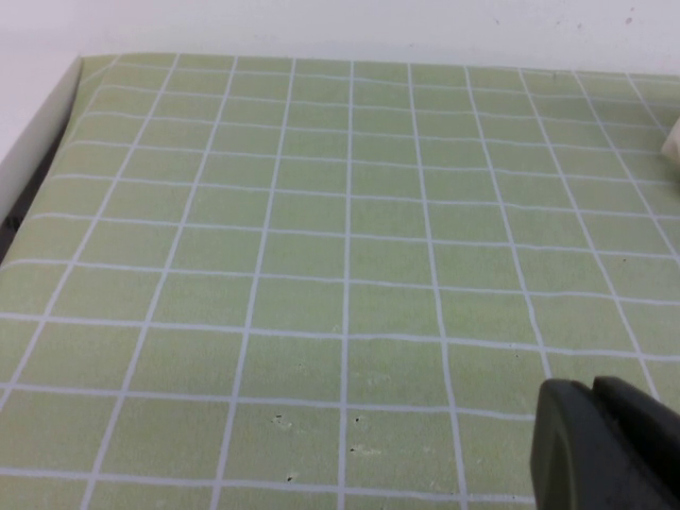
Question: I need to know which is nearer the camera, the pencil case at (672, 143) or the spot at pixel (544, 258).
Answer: The spot at pixel (544, 258), by the look of it.

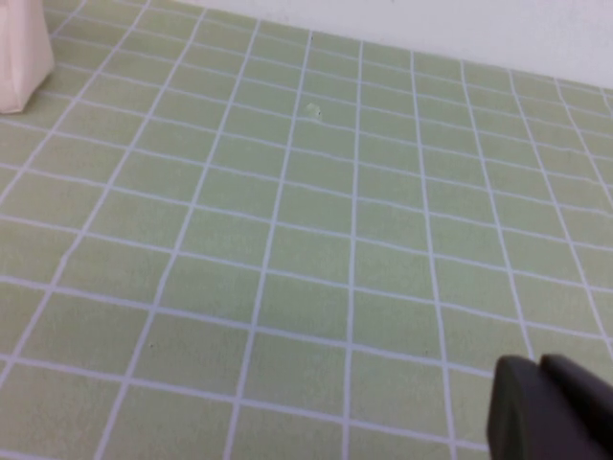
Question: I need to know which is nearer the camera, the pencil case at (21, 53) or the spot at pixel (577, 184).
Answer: The pencil case at (21, 53), by the look of it.

